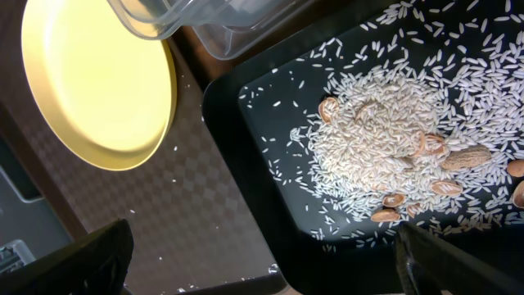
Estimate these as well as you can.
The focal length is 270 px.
Q: The gripper must shift which way to line up with the yellow plate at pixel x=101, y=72, left or right?
A: Left
Q: How should the TCP move vertically in its camera image, up or down, to point straight at the yellow plate?
A: Up
Q: With 32 cm more along my pointing direction, would I still be short of the yellow plate? Reply YES or NO.
A: NO
